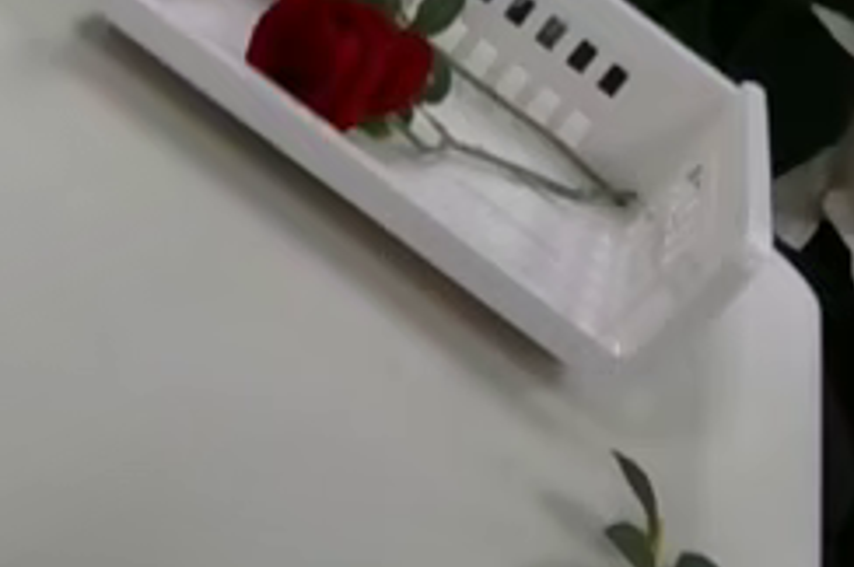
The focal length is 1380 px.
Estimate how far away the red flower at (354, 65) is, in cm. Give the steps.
Physical size ≈ 8.8 cm
Edges: (269, 11), (413, 104)
Apparent size = √((413 − 269)² + (104 − 11)²) = 171 px
Distance = focal length × physical size ÷ apparent size = 1380 × 8.8 ÷ 171 = 71.0 cm
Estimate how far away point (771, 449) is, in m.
0.77
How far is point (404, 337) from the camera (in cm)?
64.1
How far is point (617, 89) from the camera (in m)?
0.88
